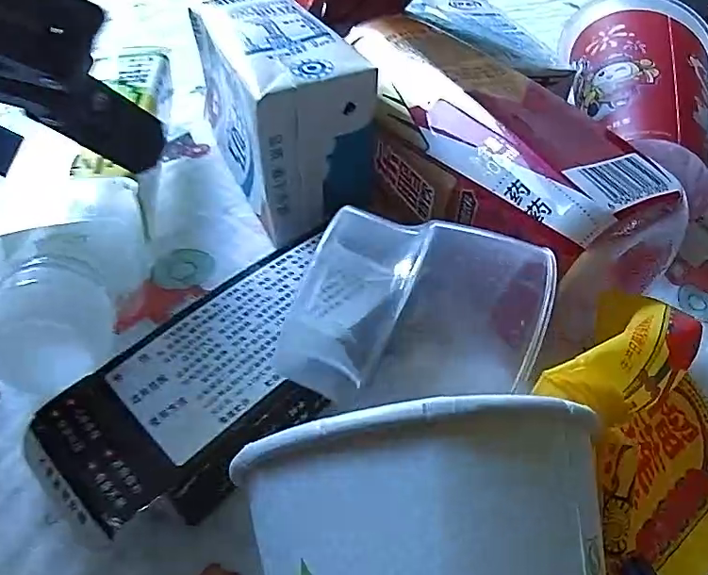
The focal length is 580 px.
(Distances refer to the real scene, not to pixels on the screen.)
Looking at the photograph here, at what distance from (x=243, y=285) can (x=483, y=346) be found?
0.081m

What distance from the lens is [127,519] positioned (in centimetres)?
12.1

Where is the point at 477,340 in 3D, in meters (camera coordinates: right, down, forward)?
(0.026, 0.011, 0.122)

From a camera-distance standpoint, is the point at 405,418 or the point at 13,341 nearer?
the point at 405,418

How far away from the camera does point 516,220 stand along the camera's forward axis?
0.153m

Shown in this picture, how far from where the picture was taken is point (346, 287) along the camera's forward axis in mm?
132

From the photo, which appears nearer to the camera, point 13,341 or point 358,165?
point 13,341

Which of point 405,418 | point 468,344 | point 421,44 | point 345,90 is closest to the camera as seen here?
point 405,418

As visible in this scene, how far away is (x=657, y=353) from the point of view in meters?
0.110

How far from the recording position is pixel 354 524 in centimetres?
7.3

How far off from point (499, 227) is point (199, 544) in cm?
11.8

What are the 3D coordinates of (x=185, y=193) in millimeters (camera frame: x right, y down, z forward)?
(-71, -41, 236)

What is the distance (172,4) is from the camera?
421mm

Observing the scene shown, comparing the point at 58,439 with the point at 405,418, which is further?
the point at 58,439

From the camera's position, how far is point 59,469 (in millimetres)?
128

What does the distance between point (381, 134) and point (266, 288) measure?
68 mm

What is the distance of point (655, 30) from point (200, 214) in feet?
0.736

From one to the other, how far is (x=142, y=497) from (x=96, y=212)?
0.276 feet

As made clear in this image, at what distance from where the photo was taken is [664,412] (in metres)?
0.111

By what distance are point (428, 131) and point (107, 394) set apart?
0.394 feet

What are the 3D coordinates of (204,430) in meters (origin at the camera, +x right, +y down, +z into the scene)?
(-0.038, 0.034, 0.140)

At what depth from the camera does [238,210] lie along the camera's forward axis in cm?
22.8

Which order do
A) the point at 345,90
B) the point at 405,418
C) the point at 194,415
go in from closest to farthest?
the point at 405,418
the point at 194,415
the point at 345,90
